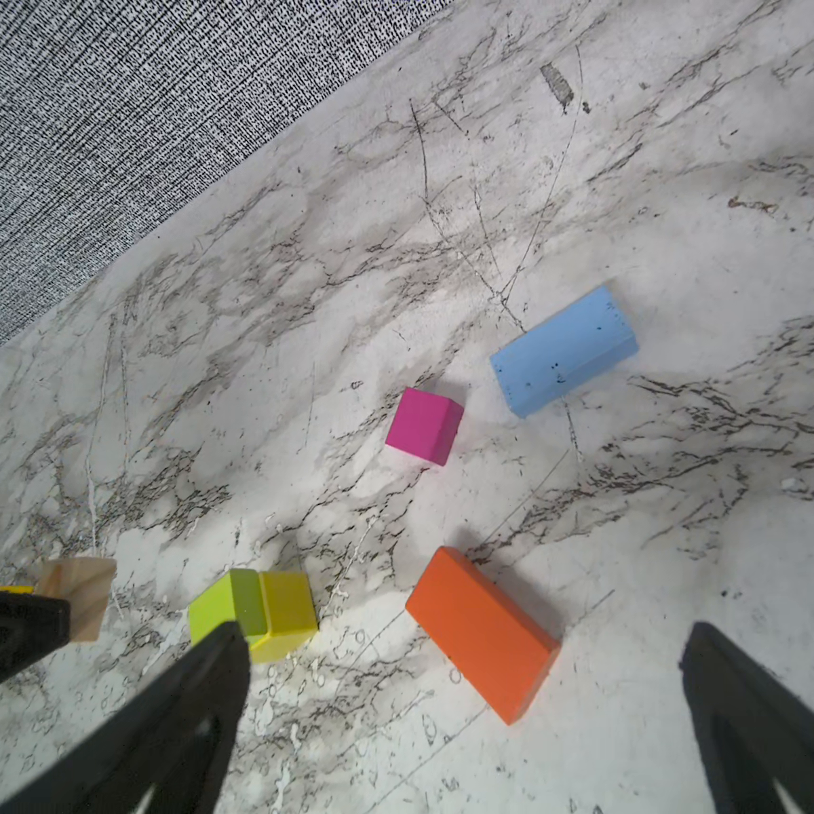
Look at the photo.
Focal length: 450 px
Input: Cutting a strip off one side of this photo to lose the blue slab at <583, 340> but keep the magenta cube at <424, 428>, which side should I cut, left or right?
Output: Right
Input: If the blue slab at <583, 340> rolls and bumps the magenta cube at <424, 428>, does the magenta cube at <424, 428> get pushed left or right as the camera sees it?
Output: Left
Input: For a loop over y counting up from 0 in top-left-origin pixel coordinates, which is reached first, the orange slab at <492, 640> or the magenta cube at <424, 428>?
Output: The magenta cube
